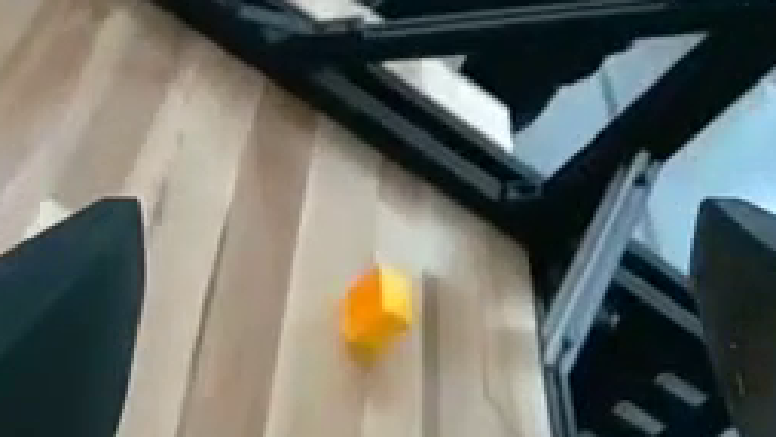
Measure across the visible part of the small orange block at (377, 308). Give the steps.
Real size ≈ 4.4 cm
Edge pixels: (347, 340), (407, 279)
Size in the image = sqrt((407 - 347)^2 + (340 - 279)^2) = 86 px
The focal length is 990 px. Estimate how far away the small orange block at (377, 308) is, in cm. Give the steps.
Depth = focal length * real size / size in the image = 990 * 4.4 / 86 = 50.7 cm
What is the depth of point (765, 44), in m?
0.61
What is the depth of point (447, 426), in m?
0.51
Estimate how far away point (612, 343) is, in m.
0.73
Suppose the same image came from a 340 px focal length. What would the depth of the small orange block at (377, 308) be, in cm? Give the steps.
Depth = focal length * real size / size in the image = 340 * 4.4 / 86 = 17.4 cm
